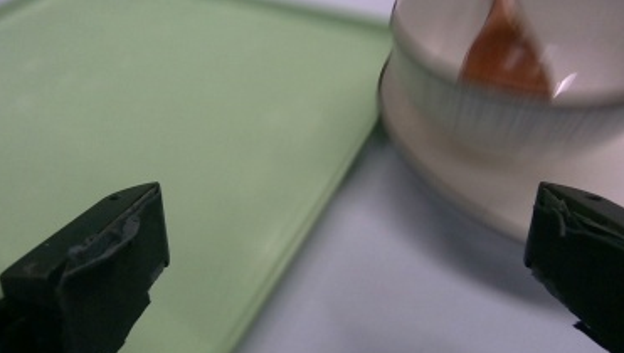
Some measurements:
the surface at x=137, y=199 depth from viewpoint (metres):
0.079
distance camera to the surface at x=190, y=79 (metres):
0.259
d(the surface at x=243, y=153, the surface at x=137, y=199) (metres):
0.133
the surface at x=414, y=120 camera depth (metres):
0.180
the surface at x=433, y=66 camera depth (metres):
0.136
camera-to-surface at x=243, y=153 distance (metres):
0.211
